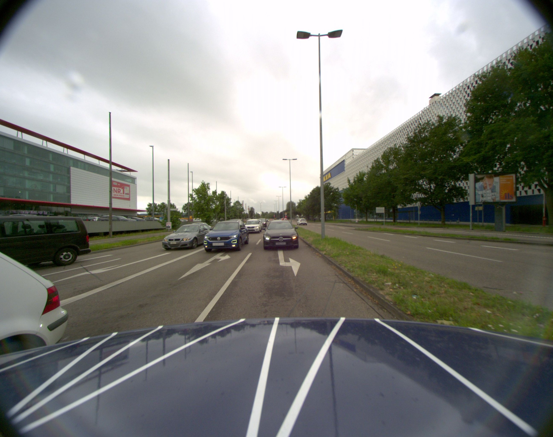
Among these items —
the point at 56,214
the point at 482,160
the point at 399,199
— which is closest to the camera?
the point at 482,160

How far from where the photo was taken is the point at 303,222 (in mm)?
41461

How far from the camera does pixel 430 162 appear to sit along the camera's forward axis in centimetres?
3018

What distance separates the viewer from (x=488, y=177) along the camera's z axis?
57.3ft

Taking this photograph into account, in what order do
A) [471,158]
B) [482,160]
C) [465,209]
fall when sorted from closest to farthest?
[482,160]
[471,158]
[465,209]

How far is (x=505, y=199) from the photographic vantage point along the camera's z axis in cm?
1754

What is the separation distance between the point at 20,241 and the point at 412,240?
1923 centimetres

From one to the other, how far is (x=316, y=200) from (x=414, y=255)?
231ft

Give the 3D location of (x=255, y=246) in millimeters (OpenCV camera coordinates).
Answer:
(-1380, 1585, 12162)

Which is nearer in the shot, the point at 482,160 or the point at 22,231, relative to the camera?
the point at 22,231

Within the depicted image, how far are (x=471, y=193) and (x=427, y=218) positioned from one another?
36679 millimetres

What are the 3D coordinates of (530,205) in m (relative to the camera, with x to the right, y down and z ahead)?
(43.94, -2.69, 33.72)

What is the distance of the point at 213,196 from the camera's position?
44.6 meters

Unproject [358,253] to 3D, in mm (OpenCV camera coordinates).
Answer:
(3140, 1278, 7499)

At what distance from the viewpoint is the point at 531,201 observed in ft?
97.7

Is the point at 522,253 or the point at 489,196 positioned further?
the point at 489,196

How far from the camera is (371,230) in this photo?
75.0ft

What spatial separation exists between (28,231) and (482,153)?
114 ft

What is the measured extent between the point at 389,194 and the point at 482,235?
2734cm

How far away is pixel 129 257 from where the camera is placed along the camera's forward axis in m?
9.94

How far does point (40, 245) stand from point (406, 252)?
14.2 meters

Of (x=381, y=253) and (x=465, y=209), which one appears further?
(x=465, y=209)

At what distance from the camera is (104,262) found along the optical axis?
28.1 feet
